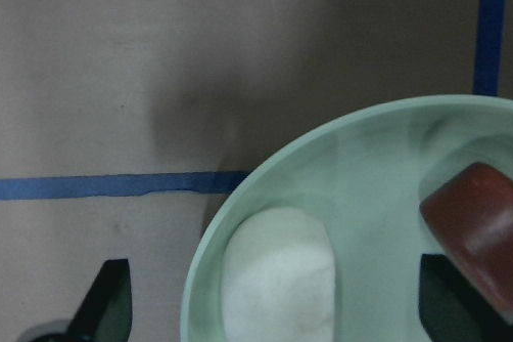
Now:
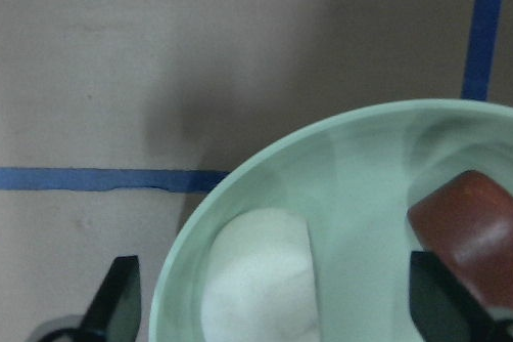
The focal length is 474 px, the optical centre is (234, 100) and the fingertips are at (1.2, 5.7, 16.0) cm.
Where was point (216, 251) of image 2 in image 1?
[236, 251]
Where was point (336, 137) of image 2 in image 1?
[345, 137]
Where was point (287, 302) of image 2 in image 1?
[304, 298]
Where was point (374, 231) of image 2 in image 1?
[388, 225]
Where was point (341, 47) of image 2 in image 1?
[352, 48]
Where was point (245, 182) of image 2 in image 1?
[262, 183]
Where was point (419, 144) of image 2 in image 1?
[427, 140]
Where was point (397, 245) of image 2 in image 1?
[410, 237]
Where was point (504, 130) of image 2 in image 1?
[509, 123]
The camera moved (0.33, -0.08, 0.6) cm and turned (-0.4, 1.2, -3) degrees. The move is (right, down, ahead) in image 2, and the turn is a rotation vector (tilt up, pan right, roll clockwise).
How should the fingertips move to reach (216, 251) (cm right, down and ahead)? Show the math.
Same point in image 1: (236, 251)
Lens distortion: small
With the camera's turn undone = (236, 251) rotated by (0.4, -1.2, 3) degrees = (218, 247)
Parallax in y = 247 - 251 = -4 px, too small to triangulate
Depth ≈ 16.9 cm
Right of the camera = (x - centre x) * depth / focal length = (216 - 234) * 16.9 / 474 = -0.6 cm
Down from the camera = (y - centre y) * depth / focal length = (251 - 100) * 16.9 / 474 = 5.4 cm
Offset = (right, down, depth) - fingertips = (-0.6, 5.4, 16.9) - (1.2, 5.7, 16.0) = (-1.8, -0.3, 0.9) cm
Between the fingers? maybe
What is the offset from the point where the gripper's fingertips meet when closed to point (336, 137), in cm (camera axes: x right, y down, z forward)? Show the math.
Same point in image 1: (345, 137)
Lens distortion: small
With the camera's turn undone = (345, 137) rotated by (0.4, -1.2, 3) degrees = (333, 139)
Parallax in x = 333 - 336 = -3 px, too small to triangulate
Depth ≈ 16.9 cm
Right of the camera = (x - centre x) * depth / focal length = (336 - 234) * 16.9 / 474 = 3.6 cm
Down from the camera = (y - centre y) * depth / focal length = (137 - 100) * 16.9 / 474 = 1.3 cm
Offset = (right, down, depth) - fingertips = (3.6, 1.3, 16.9) - (1.2, 5.7, 16.0) = (2.4, -4.4, 0.9) cm
Between the fingers? no
